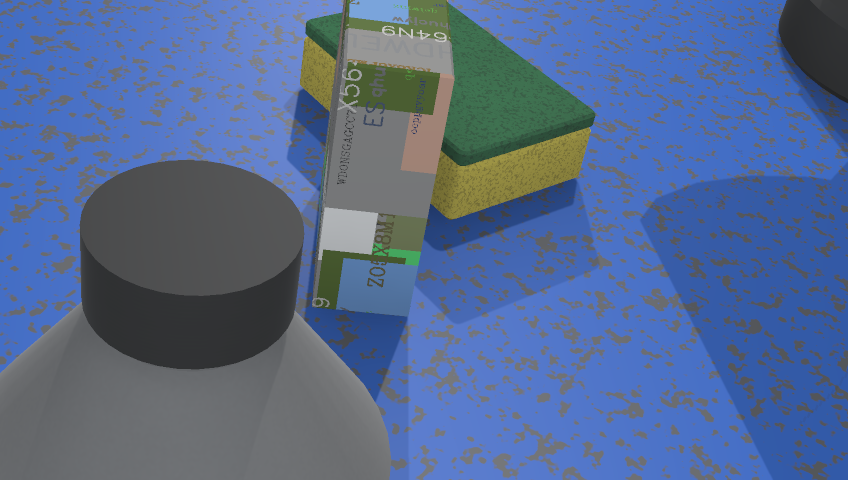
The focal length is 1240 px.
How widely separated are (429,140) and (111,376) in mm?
182

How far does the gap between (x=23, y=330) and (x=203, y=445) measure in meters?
0.200

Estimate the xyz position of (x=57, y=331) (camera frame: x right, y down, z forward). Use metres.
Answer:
(-0.054, 0.014, 0.183)

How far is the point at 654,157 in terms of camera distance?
47.5 cm

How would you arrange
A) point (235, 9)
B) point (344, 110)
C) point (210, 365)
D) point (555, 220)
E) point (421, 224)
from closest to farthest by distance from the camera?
point (210, 365) → point (344, 110) → point (421, 224) → point (555, 220) → point (235, 9)

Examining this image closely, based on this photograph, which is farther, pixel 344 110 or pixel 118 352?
pixel 344 110

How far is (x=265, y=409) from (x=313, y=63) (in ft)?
0.991

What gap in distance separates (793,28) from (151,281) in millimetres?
453

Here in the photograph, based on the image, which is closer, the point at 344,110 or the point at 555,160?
the point at 344,110

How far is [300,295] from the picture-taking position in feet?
1.247

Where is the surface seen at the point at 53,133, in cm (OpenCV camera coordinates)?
(-12.8, -3.7, 42.7)

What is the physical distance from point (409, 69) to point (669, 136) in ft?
0.629

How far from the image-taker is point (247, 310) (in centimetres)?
16.2

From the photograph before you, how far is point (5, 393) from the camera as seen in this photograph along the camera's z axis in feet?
0.606

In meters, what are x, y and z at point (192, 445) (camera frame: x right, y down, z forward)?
(-0.032, 0.028, 0.168)

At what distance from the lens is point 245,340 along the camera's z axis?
0.542 ft

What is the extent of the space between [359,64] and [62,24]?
0.679 ft

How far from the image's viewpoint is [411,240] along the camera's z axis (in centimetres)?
36.1

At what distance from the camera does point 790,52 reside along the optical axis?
55.3 centimetres

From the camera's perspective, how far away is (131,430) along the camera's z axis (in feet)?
0.550

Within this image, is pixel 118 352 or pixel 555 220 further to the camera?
pixel 555 220

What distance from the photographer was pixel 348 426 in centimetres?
18.8

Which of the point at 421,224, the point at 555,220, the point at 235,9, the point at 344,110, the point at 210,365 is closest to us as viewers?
the point at 210,365
